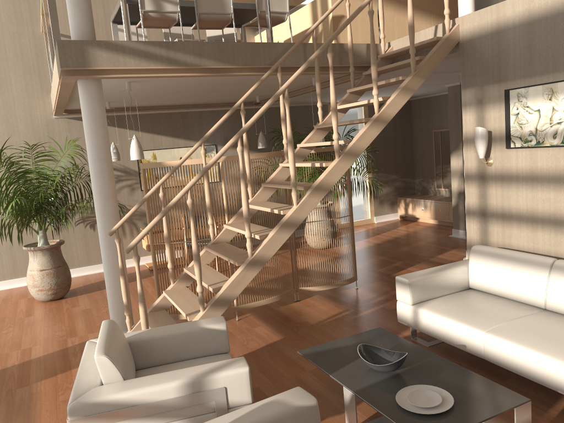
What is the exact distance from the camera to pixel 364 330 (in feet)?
14.4

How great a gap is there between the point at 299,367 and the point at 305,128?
230 inches

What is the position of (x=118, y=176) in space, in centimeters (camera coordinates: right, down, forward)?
(-253, -54, 758)

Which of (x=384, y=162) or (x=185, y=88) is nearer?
(x=185, y=88)

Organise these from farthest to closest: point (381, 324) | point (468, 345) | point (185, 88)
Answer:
point (185, 88)
point (381, 324)
point (468, 345)

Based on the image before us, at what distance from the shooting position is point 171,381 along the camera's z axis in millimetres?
2453

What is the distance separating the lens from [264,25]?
19.4ft

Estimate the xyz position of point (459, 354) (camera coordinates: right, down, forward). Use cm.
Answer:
(135, 110, 373)

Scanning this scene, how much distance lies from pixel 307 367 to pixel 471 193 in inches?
87.5

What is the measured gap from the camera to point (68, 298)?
20.5ft

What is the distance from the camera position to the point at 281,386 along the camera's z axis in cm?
349

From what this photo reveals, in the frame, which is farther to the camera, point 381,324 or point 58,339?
point 58,339

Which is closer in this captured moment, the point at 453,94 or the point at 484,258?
the point at 484,258

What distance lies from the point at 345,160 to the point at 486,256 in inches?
53.9

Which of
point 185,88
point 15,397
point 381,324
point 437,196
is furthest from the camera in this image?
point 437,196

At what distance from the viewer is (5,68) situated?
22.3 ft

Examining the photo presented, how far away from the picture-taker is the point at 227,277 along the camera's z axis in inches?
156

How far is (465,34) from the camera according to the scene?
4.36 metres

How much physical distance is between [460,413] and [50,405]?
9.17 feet

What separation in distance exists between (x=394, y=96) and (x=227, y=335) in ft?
7.97

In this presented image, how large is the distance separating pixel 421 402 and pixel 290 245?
283cm

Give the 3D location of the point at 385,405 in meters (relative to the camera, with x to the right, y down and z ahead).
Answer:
(0.54, 1.02, 2.58)

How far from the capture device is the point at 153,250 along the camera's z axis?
186 inches
